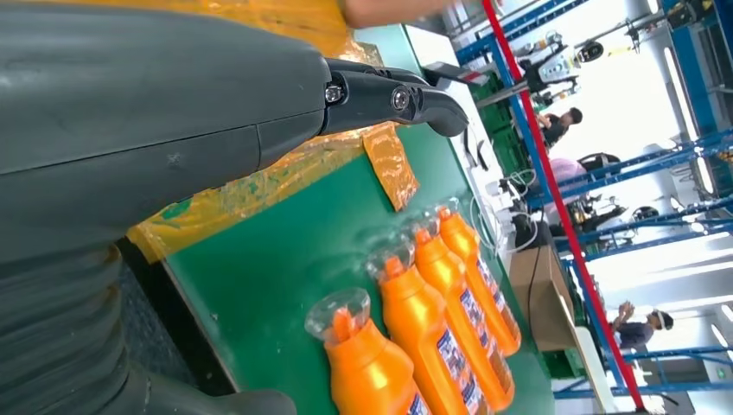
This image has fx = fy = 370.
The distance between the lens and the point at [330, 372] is 34.6 cm.
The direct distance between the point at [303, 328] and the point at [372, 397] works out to 8.4 cm.
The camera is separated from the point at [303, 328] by 33.8 cm.
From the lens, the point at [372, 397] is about 31.7 cm away.
